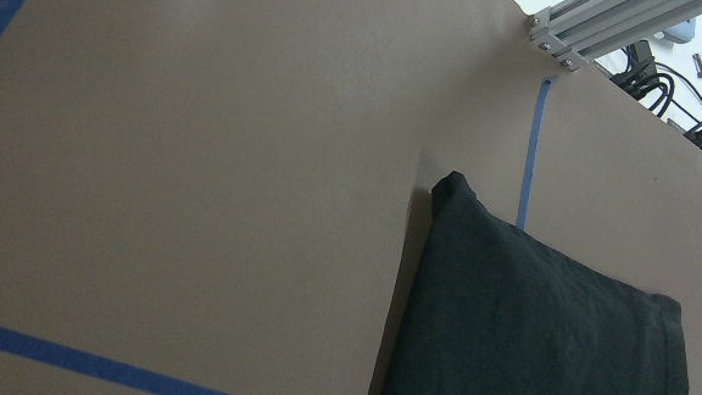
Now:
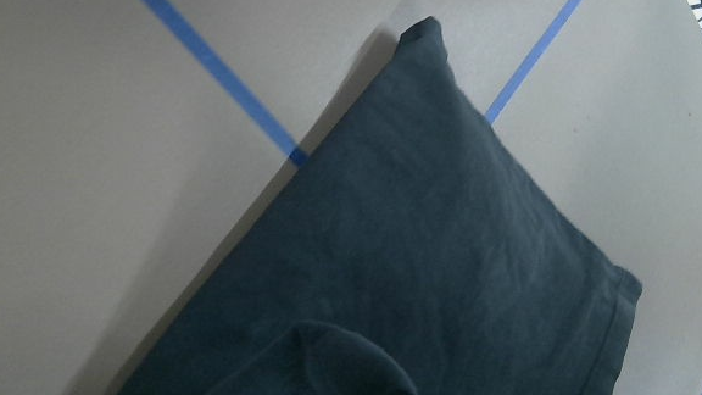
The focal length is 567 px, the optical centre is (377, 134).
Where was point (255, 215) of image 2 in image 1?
out of view
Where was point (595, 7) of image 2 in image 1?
[550, 146]
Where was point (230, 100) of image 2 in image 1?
out of view
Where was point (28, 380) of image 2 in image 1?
out of view
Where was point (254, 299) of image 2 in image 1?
out of view
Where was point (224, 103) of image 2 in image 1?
out of view
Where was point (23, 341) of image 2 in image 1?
out of view
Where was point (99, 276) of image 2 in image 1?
out of view
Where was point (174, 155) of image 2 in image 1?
out of view
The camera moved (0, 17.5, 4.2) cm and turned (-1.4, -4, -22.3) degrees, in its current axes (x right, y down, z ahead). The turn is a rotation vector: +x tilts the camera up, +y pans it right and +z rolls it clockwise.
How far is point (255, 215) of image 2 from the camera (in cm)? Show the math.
Match in image 1: out of view, so can't triangulate
Depth ≈ 31.6 cm
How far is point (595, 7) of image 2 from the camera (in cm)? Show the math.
Match in image 1: (550, 146)
Lens distortion: small
Without the rotation = (550, 146) rotated by (1.4, 4, 22.3) degrees = (578, 206)
Shift in y = 206 − 7 = 199 px
Pixels from centre = 206 − 134 = 72 px
Depth = (focal length × move down − pixels from centre × move ahead) ÷ shift = (567 × 17.5 − 72 × 4.2) ÷ 199 = (9922.5 − 302.4) ÷ 199 = 9620.1 ÷ 199 = 48.3 cm
